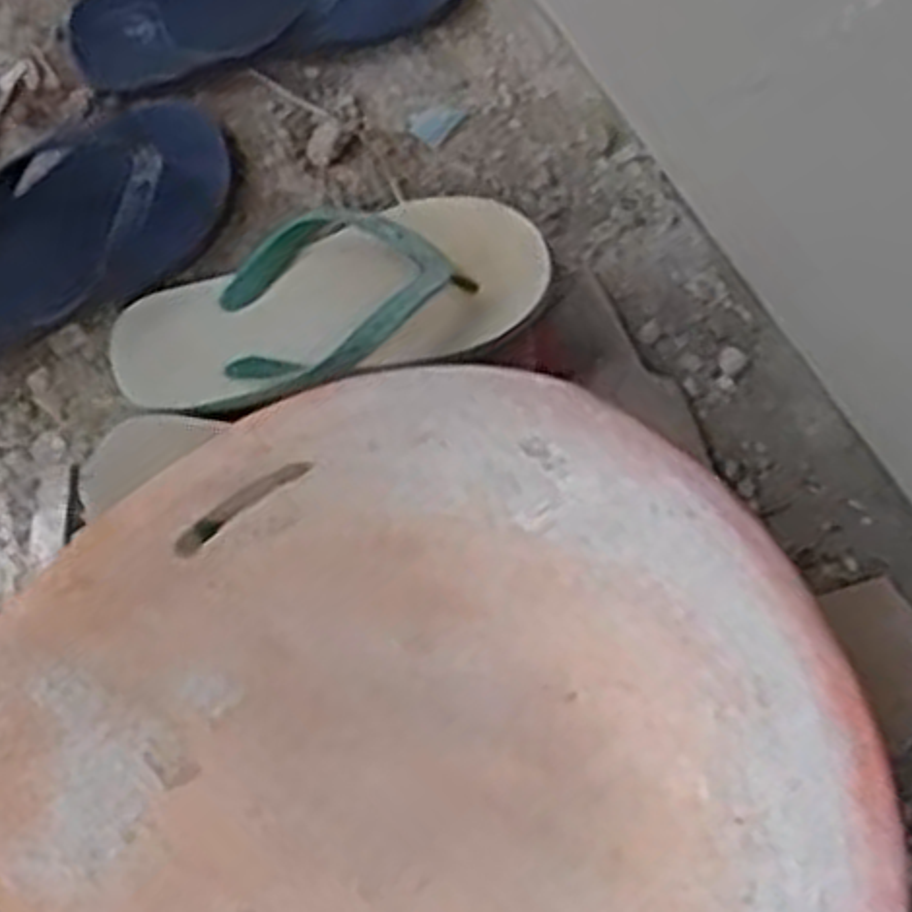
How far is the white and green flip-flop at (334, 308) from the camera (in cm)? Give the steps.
Edge pixels: (110, 353), (549, 247)
Physical size ≈ 26.8 cm
Size in pixels = √((549 − 110)² + (353 − 247)²) = 452 px
Focal length ≈ 1440 px
Distance from the camera = focal length × physical size ÷ size in pixels = 1440 × 26.8 ÷ 452 = 85.4 cm
